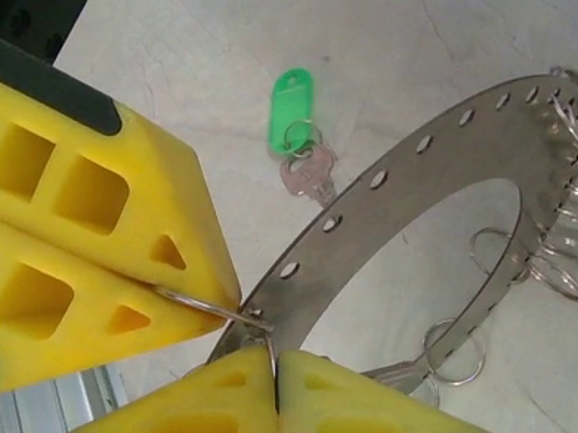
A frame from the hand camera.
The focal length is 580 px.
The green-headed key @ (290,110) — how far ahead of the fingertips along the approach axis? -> 7.7 in.
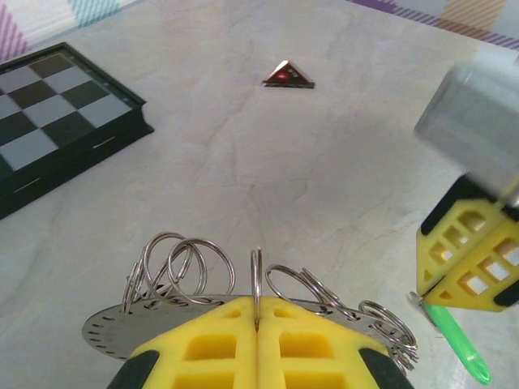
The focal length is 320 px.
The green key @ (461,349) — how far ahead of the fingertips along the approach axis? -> 1.5 in.
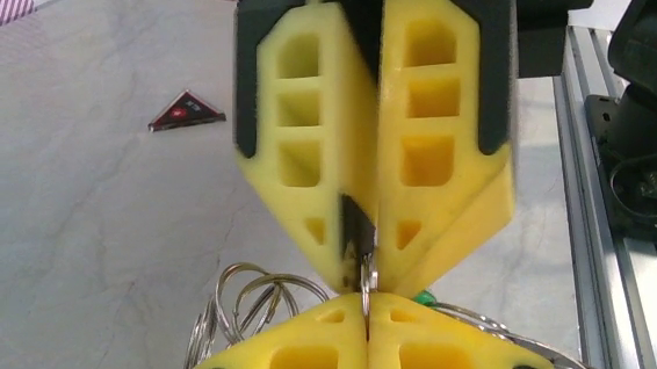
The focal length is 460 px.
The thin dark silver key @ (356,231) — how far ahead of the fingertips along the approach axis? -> 0.4 in.
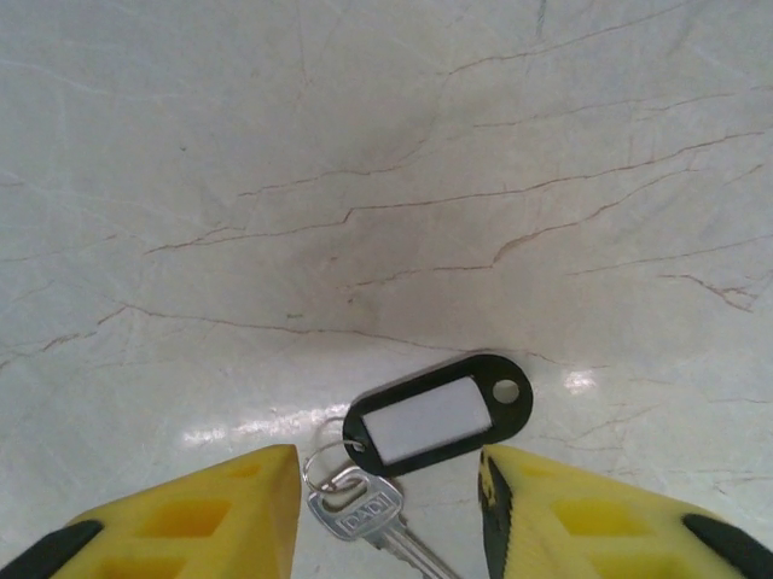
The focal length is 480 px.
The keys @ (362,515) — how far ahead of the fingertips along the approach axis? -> 0.9 in.
